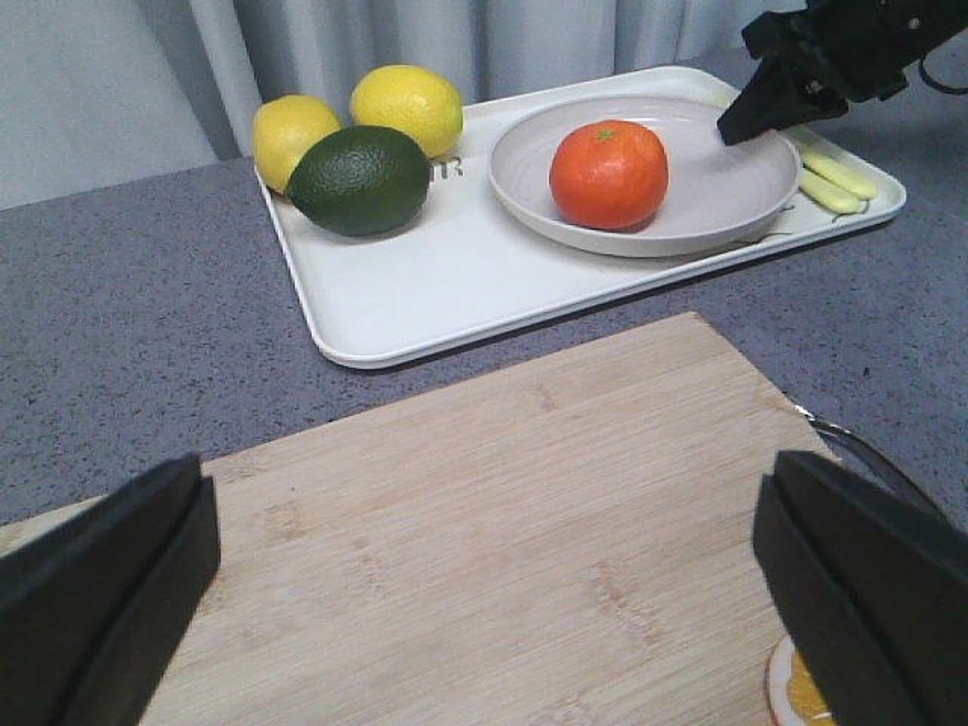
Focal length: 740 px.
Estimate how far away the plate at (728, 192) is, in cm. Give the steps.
Physical span ≈ 19.7 cm
Edges: (489, 176), (799, 176)
Span in the image = 799 - 489 = 310 px
Depth = focal length · physical span / span in the image = 740 · 19.7 / 310 = 47.0 cm
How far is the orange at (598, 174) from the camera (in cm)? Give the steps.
Physical span ≈ 7.0 cm
Edges: (549, 174), (667, 174)
Span in the image = 667 - 549 = 118 px
Depth = focal length · physical span / span in the image = 740 · 7.0 / 118 = 43.9 cm
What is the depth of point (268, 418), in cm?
35.4
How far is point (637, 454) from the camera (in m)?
0.310
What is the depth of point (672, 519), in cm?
28.5
